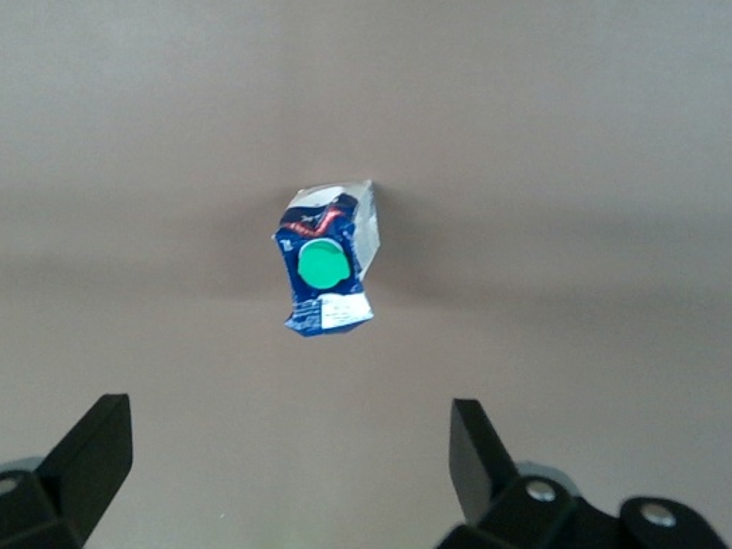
Give your best guess for how wide the green cap is. -> approximately 37 mm
Let me know the depth of the green cap. -> approximately 386 mm
